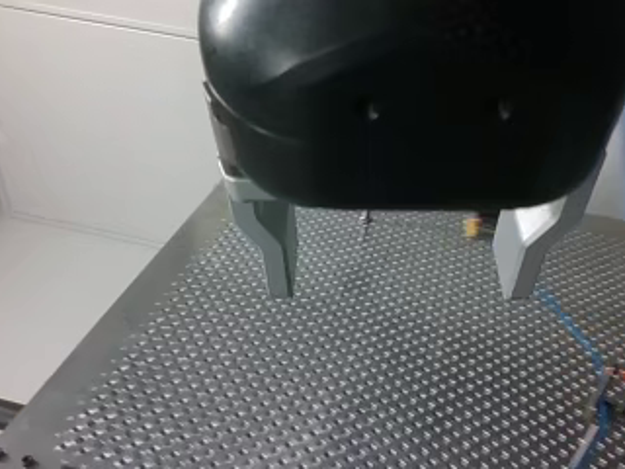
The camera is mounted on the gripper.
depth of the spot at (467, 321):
74.6 centimeters
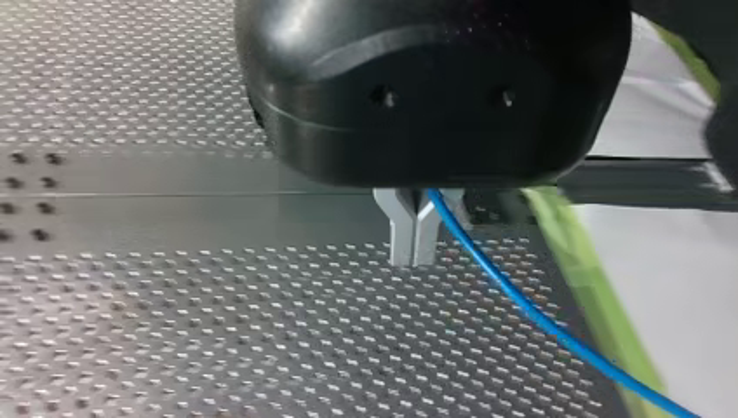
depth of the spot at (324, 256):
52.5 centimeters
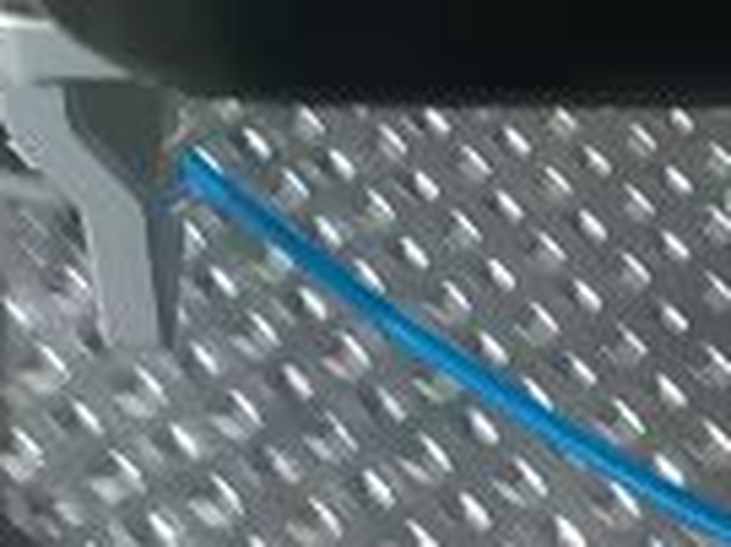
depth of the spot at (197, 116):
38.0 centimeters
